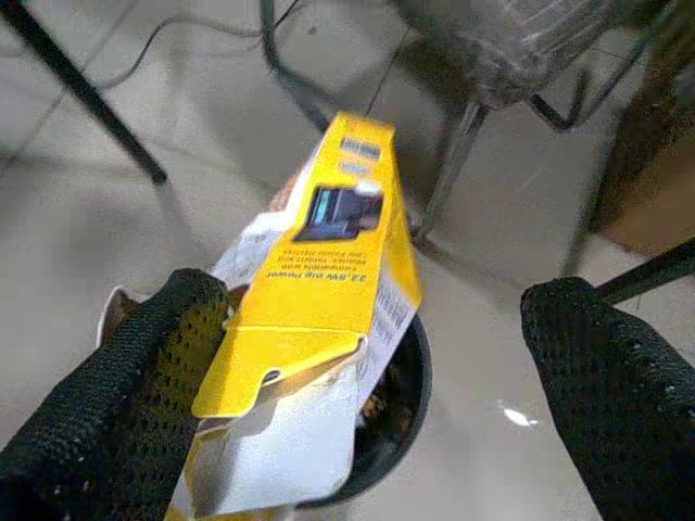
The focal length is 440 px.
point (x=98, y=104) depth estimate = 22.3 in
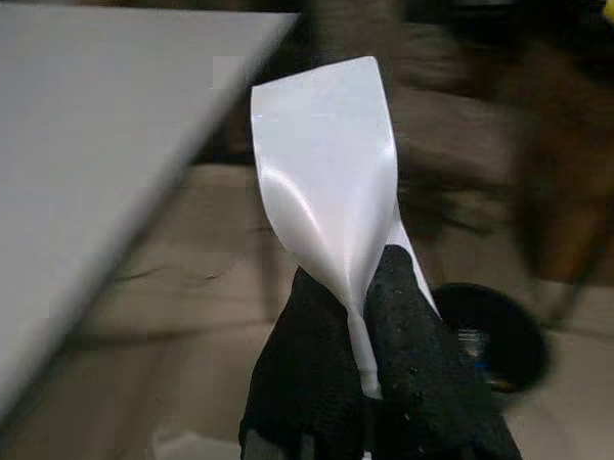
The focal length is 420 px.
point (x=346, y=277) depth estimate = 2.7 in
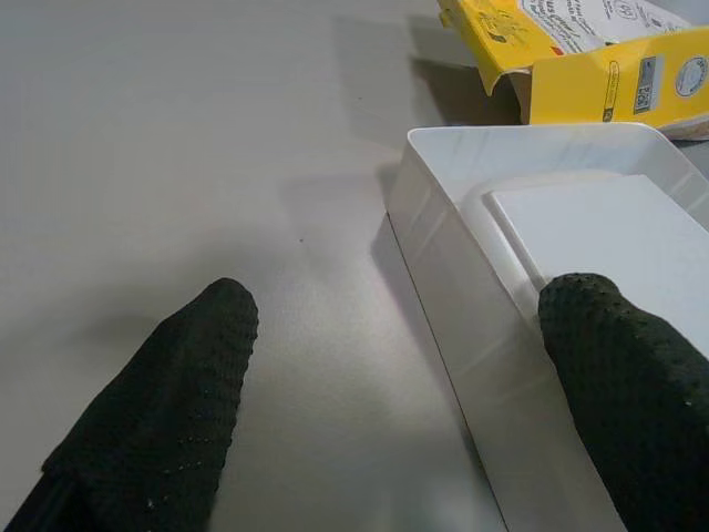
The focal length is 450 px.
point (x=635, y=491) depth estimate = 2.6 in
